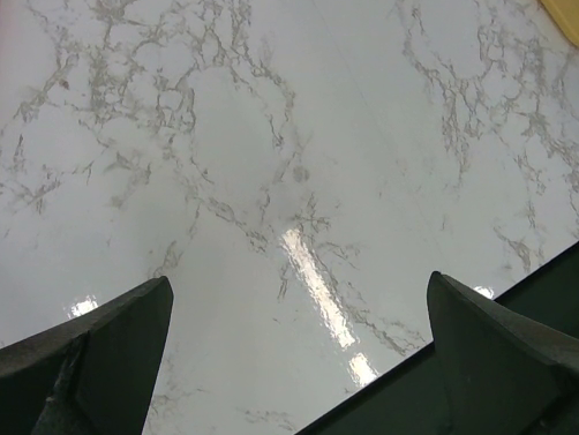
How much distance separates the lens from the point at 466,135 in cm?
39.2

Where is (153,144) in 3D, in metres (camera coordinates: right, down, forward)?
(-0.097, -0.052, 0.327)

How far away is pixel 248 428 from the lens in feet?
1.045

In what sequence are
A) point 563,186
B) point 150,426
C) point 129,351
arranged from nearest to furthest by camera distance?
point 129,351 < point 150,426 < point 563,186

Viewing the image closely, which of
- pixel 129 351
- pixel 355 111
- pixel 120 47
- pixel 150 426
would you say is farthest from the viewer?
pixel 355 111

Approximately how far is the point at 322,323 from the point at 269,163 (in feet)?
0.420

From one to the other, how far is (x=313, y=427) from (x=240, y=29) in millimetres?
307

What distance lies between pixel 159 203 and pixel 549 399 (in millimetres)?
287

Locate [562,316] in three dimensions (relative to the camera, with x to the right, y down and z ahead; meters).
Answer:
(0.243, 0.088, 0.390)

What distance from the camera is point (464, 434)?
0.114 meters

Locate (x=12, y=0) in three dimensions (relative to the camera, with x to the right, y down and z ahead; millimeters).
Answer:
(-189, -148, 315)

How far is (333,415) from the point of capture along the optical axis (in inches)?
13.16

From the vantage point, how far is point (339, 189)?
35.7 cm

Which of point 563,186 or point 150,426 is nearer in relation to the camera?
point 150,426

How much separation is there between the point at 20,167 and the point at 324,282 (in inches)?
8.88

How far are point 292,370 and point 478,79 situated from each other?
11.75 inches

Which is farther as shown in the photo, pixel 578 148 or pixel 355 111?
pixel 578 148

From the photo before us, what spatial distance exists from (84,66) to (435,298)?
29.4cm

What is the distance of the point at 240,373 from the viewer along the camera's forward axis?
12.67 inches

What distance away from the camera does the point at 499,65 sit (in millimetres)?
410

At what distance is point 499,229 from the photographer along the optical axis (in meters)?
0.389

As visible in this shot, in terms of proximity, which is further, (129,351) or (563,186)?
(563,186)

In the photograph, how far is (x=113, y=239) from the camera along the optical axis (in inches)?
12.29
